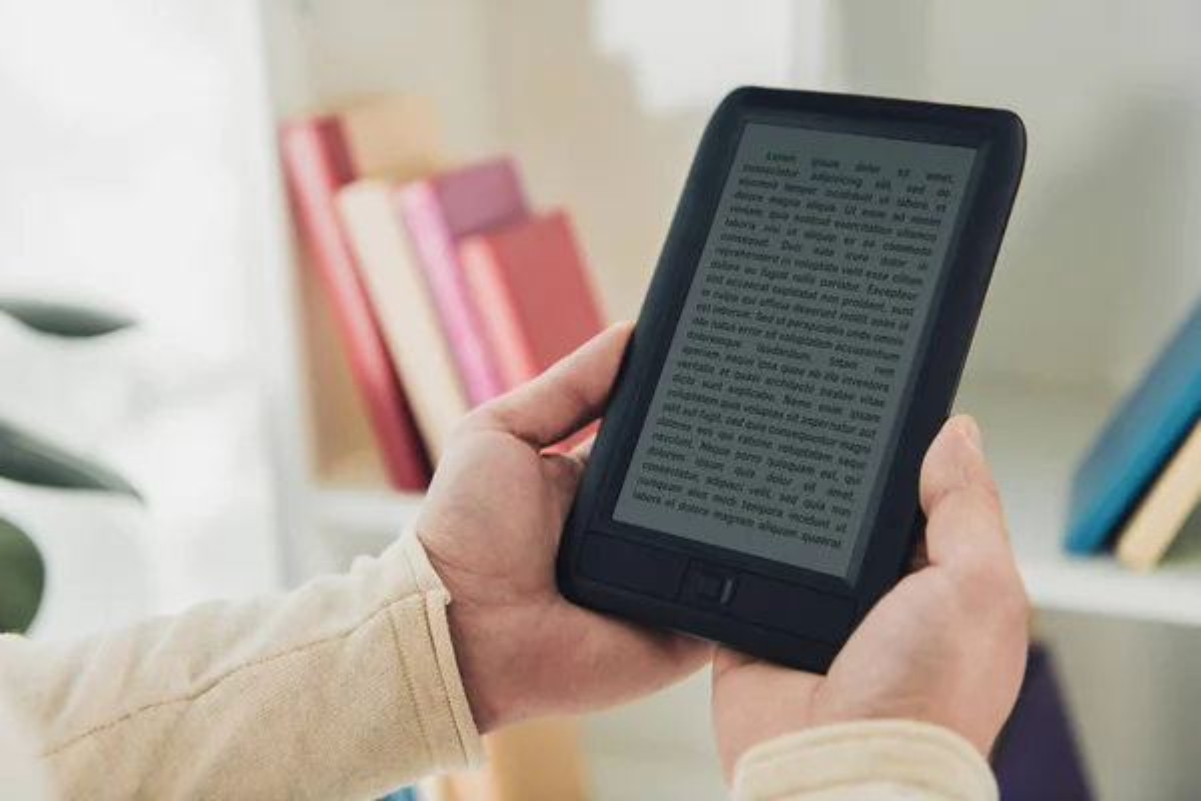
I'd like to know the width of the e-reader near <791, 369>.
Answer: Roughly 10.0 cm.
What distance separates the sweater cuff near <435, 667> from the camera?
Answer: Roughly 62.9 cm.
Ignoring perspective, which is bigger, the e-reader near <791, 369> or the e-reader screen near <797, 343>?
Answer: The e-reader.
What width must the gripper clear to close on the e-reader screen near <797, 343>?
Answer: Roughly 7.6 cm.
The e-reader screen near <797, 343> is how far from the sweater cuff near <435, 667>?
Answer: Roughly 15.4 cm.
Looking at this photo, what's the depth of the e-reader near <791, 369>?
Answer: Roughly 62.6 cm.
